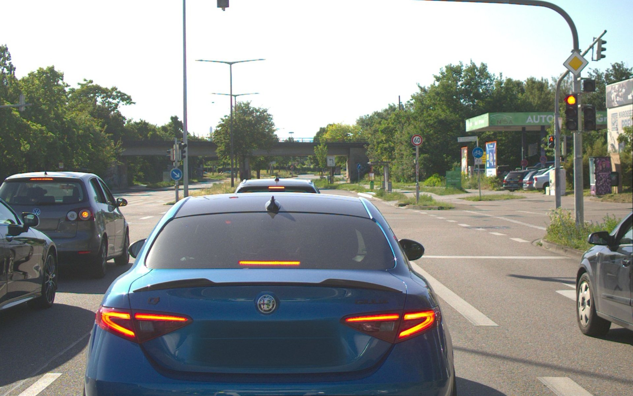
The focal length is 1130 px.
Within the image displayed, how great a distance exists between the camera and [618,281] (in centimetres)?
1035

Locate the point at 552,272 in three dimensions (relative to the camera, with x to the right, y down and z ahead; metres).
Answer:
(3.96, 1.29, 18.76)

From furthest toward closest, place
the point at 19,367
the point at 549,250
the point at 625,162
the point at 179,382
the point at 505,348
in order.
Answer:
the point at 625,162, the point at 549,250, the point at 505,348, the point at 19,367, the point at 179,382

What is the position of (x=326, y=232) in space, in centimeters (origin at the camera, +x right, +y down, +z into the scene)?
(6, 18, 550)

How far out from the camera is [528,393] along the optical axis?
322 inches

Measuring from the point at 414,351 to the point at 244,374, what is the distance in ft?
2.55

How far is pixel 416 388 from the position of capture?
504 centimetres

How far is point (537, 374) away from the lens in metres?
8.80

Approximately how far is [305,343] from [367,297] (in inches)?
14.4

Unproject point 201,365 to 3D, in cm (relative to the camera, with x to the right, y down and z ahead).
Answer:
(-50, 76, 503)

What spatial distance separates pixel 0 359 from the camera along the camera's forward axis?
30.7ft

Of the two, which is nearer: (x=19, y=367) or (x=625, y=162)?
(x=19, y=367)

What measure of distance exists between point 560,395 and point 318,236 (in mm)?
3198

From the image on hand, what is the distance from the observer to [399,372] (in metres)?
5.03

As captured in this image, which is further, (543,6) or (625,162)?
(625,162)

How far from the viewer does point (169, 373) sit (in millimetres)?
5034

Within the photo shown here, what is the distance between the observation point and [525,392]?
26.5 feet

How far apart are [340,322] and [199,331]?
0.62 metres

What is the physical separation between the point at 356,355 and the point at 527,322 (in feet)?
24.2

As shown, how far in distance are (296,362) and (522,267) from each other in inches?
590

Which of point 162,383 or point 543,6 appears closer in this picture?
point 162,383

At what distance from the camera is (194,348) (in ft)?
16.6

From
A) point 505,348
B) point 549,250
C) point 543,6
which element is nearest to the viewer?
point 505,348
